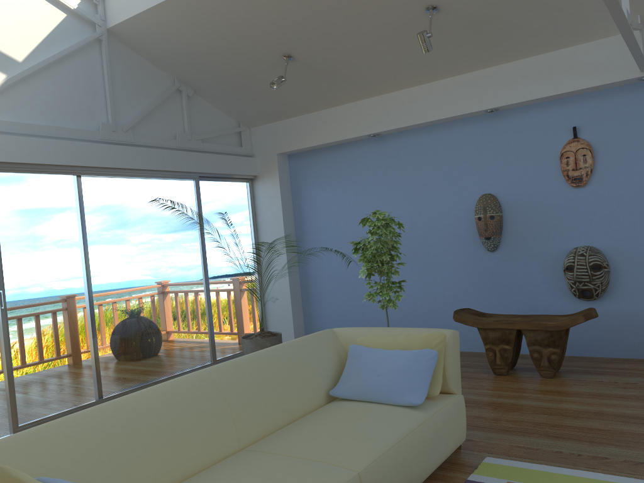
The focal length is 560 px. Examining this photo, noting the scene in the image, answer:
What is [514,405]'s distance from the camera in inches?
145

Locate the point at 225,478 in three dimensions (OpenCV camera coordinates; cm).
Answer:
(-36, 89, 210)

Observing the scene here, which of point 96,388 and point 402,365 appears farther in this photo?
point 96,388

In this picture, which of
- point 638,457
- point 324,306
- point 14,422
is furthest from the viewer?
point 324,306

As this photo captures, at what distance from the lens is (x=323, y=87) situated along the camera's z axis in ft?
17.9

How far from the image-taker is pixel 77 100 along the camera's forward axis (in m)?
4.74

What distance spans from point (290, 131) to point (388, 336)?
355cm

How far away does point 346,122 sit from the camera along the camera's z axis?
18.7 ft

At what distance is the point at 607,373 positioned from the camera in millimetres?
4193

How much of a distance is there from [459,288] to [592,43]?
7.75ft

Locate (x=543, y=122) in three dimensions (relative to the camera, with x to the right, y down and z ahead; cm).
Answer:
(191, -102, 481)

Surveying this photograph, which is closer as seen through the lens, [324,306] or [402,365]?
[402,365]

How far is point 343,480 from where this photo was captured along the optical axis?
204 cm

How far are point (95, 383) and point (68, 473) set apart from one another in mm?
3002

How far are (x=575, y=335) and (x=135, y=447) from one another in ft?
12.9

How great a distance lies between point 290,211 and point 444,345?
370cm

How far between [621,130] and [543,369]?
2016mm

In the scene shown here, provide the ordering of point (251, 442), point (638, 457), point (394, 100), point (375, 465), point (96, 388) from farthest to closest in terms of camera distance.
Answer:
point (394, 100) → point (96, 388) → point (638, 457) → point (251, 442) → point (375, 465)

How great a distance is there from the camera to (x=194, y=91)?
19.0 feet

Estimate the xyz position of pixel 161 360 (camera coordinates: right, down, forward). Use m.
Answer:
(-1.50, 1.11, 5.22)

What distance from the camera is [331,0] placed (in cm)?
428

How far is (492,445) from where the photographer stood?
10.0 ft

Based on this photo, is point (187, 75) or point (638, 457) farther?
point (187, 75)
